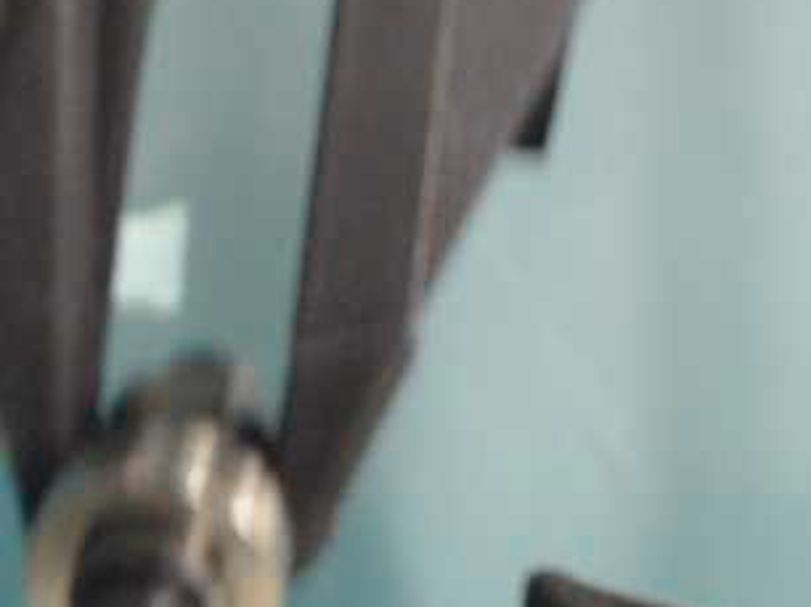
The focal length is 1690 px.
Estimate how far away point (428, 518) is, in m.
0.21
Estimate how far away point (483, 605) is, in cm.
20.7
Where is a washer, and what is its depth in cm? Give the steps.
Location: (242, 539)
Endpoints: (39, 517), (291, 567)
Span in the image = √((291 - 39)² + (567 - 517)²) = 257 px
Real span ≈ 1.6 cm
Depth = focal length · real span / span in the image = 1690 · 1.6 / 257 = 10.5 cm
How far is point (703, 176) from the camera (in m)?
0.23
